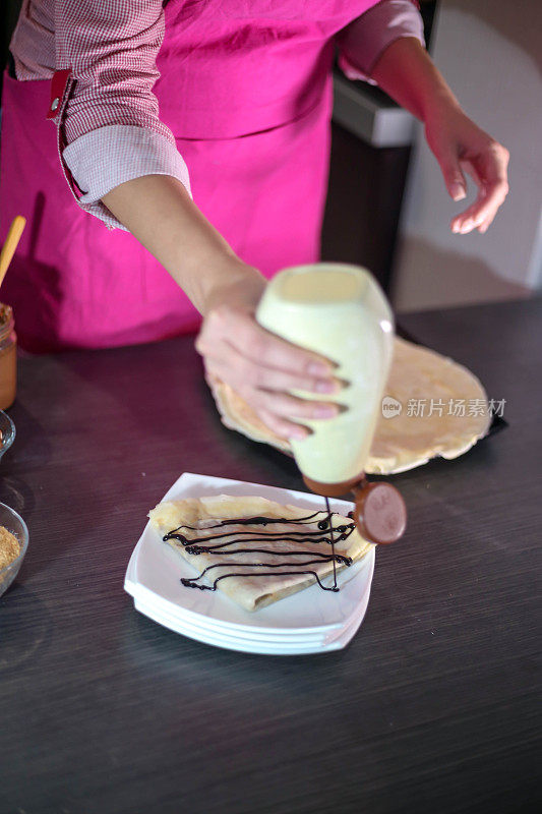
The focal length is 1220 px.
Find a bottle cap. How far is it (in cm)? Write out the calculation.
Position in the image: (379, 512)
Edge pixels: (364, 479), (390, 541)
Span in pixels = sqrt((390 - 364)^2 + (541 - 479)^2) = 67 px
Physical span: about 4.8 cm
Depth = focal length * physical span / span in pixels = 1220 * 4.8 / 67 = 87.4 cm
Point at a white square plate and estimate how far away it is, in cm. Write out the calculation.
Position in the image: (218, 606)
Edge pixels: (130, 560), (360, 604)
Span in pixels = sqrt((360 - 130)^2 + (604 - 560)^2) = 234 px
Physical span: about 18.0 cm
Depth = focal length * physical span / span in pixels = 1220 * 18.0 / 234 = 93.8 cm
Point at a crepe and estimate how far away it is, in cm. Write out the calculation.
Position in the image: (404, 426)
Edge pixels: (223, 420), (487, 408)
Span in pixels = sqrt((487 - 223)^2 + (420 - 408)^2) = 264 px
Physical span: about 26.7 cm
Depth = focal length * physical span / span in pixels = 1220 * 26.7 / 264 = 123.4 cm
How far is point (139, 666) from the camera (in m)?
0.92
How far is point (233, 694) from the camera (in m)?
0.90
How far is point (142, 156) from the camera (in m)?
0.96
